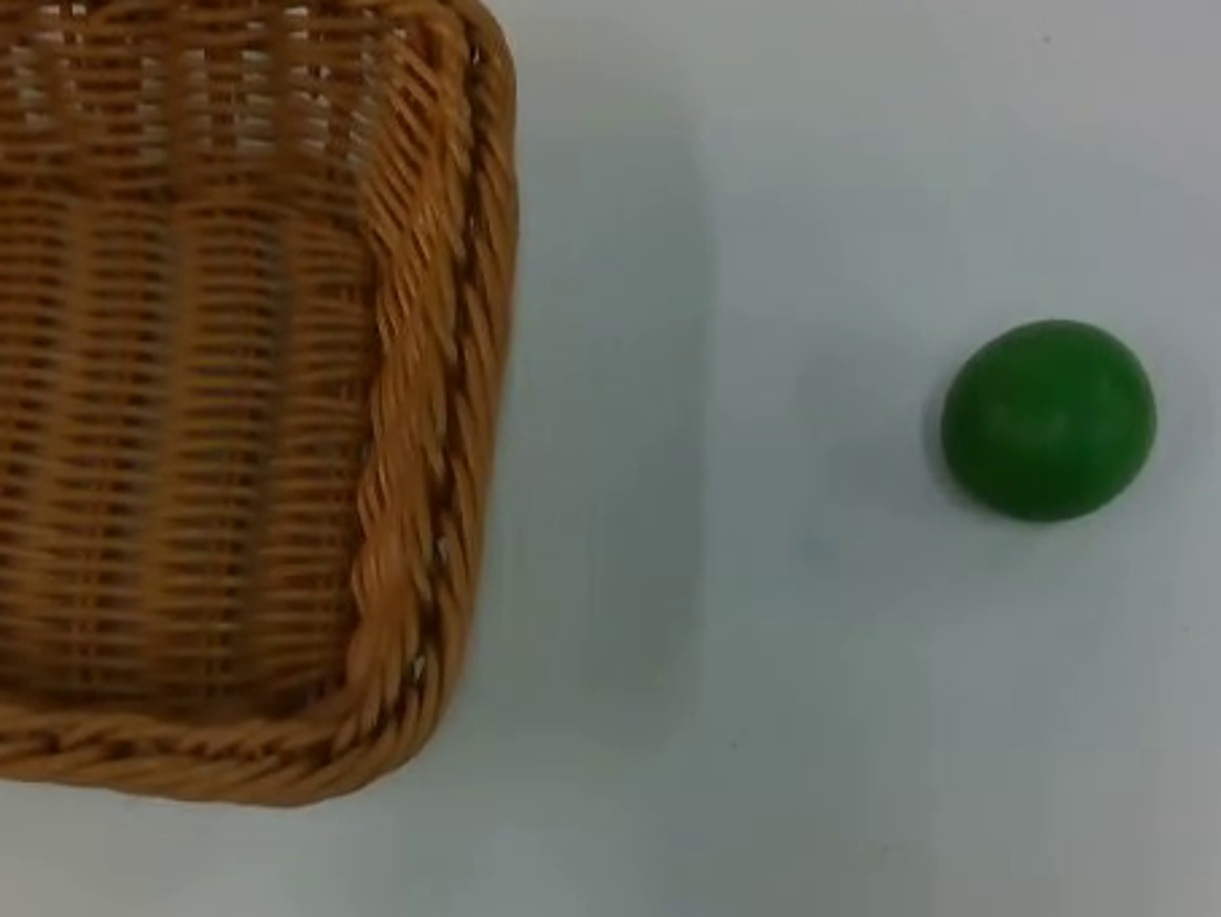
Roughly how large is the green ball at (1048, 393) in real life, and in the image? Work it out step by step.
Physical size ≈ 4.3 cm
Edges: (1048, 321), (1048, 523)
Size in the image = 523 - 321 = 202 px
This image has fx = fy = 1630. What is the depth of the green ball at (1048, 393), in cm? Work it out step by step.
Distance = focal length · physical size / size in the image = 1630 · 4.3 / 202 = 34.7 cm
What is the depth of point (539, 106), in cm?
41.7
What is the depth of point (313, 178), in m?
0.389
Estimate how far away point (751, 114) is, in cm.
41.3
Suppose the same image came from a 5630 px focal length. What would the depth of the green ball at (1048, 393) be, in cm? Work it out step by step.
Distance = focal length · physical size / size in the image = 5630 · 4.3 / 202 = 119.8 cm
